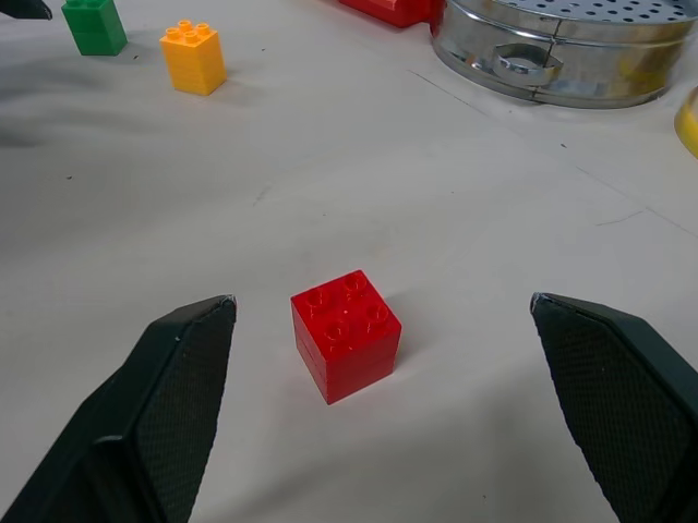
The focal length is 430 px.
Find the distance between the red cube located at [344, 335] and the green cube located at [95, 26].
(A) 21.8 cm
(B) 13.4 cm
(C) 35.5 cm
(C)
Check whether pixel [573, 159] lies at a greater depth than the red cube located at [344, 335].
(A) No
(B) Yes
(B)
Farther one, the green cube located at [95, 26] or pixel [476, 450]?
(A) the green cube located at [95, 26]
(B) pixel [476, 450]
(A)
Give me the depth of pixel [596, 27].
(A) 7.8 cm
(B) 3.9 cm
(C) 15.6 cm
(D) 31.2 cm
(D)
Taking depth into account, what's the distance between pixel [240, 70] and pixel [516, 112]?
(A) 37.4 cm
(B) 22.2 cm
(B)
